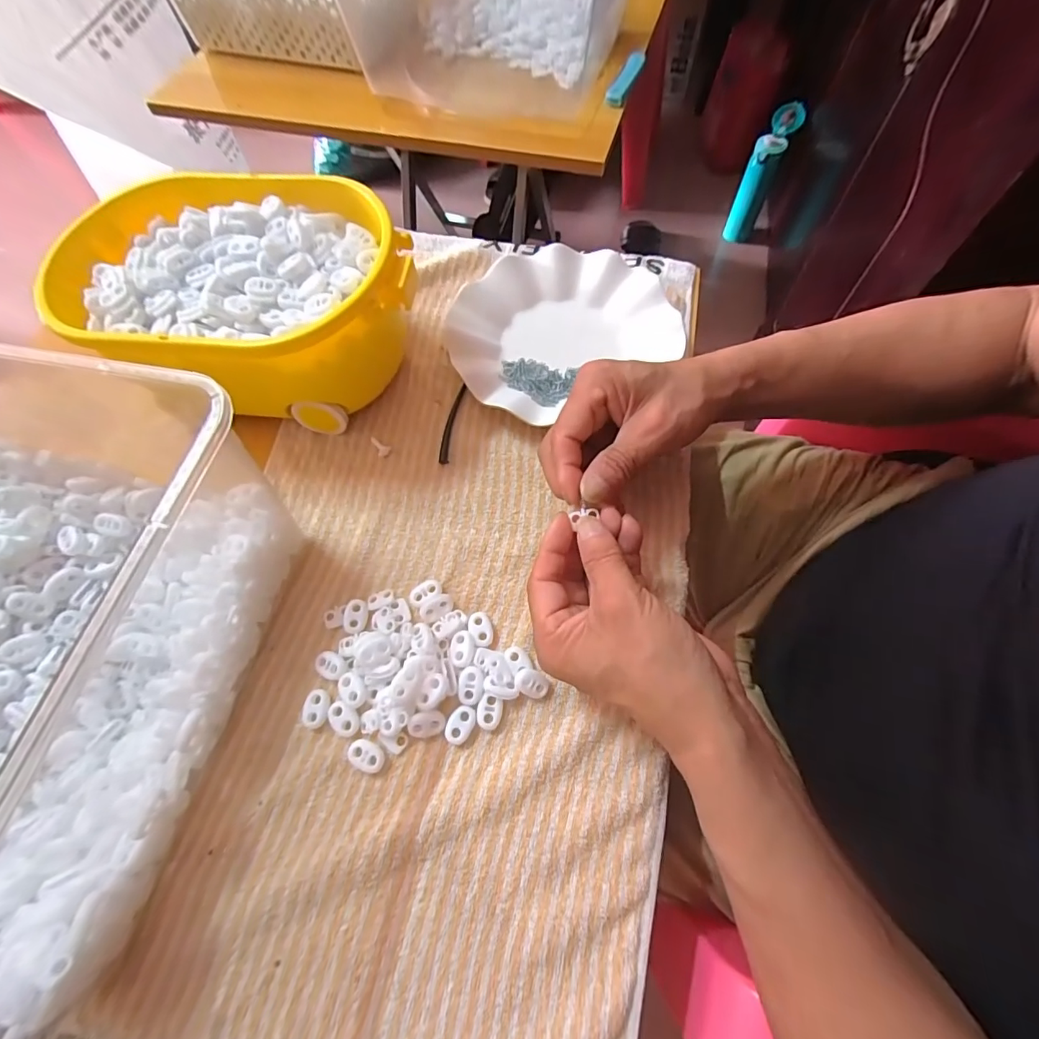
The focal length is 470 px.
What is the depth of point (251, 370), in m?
0.31
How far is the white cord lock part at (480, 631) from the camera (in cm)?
30.7
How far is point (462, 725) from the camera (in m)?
0.28
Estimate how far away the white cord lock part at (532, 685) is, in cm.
29.1
